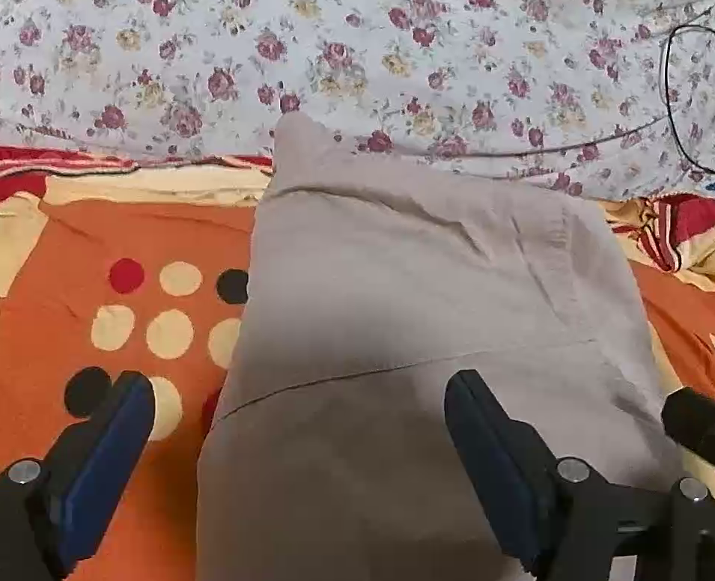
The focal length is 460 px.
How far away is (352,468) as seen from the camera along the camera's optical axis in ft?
0.474

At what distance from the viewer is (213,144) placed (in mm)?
402

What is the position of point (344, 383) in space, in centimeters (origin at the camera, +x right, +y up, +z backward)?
(-0.4, -3.5, -16.9)

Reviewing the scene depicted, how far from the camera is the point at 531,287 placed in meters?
0.223

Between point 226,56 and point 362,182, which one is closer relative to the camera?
point 362,182

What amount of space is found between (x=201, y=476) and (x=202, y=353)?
0.344ft

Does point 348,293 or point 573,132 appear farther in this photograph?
point 573,132

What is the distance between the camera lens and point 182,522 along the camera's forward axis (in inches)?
7.01

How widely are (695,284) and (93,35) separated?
2.240ft

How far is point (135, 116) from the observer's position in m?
0.373

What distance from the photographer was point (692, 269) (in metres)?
0.427

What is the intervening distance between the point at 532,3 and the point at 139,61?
0.437 m

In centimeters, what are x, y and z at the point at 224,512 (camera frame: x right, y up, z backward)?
(-4.2, -7.4, -13.6)

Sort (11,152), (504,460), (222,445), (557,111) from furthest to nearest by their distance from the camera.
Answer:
(557,111), (11,152), (222,445), (504,460)

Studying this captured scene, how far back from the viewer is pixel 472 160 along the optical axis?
450 millimetres

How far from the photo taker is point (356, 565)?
119 mm

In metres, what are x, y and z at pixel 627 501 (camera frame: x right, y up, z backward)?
(0.053, -0.041, -0.071)

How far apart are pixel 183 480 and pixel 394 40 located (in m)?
0.407

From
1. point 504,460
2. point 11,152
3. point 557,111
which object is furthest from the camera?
point 557,111

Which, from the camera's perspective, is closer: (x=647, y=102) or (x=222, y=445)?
(x=222, y=445)

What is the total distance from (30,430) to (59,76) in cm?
34.5

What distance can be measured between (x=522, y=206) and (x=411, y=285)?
8.1 centimetres

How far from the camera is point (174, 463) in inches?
7.71
